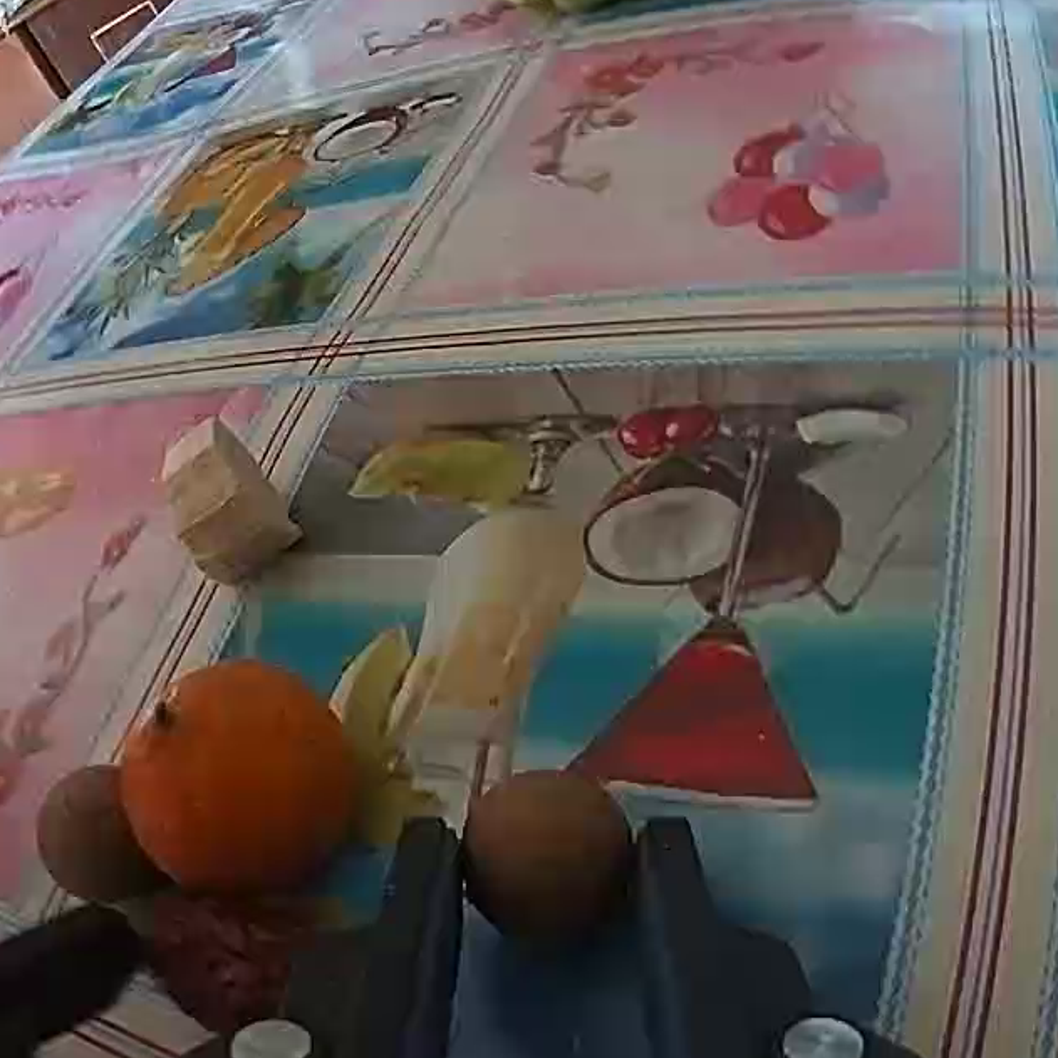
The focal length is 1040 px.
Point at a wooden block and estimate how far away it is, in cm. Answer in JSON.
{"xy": [225, 495], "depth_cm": 17.2}
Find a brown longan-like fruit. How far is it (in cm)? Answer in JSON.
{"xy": [89, 830], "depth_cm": 14.2}
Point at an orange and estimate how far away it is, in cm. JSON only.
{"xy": [238, 777], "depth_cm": 12.8}
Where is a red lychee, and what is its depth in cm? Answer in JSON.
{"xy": [220, 944], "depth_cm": 13.2}
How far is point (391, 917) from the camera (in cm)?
9.8
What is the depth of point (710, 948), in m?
0.094
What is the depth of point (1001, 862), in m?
0.112
